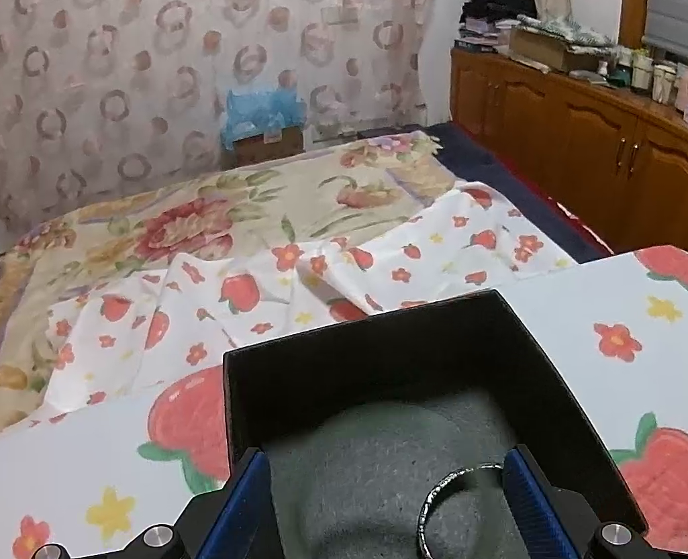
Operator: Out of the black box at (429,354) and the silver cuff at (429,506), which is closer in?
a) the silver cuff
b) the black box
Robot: a
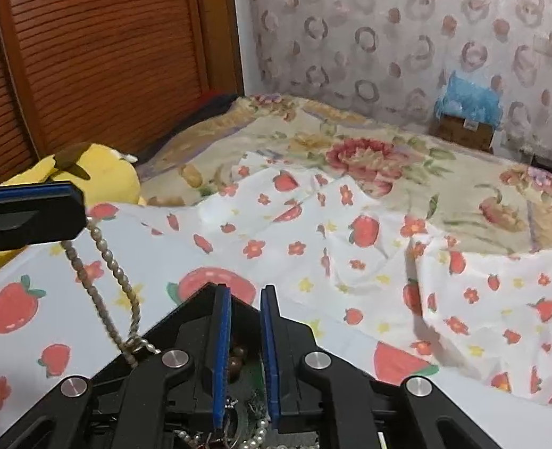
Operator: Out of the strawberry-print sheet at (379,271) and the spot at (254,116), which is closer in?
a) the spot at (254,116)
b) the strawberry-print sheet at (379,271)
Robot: b
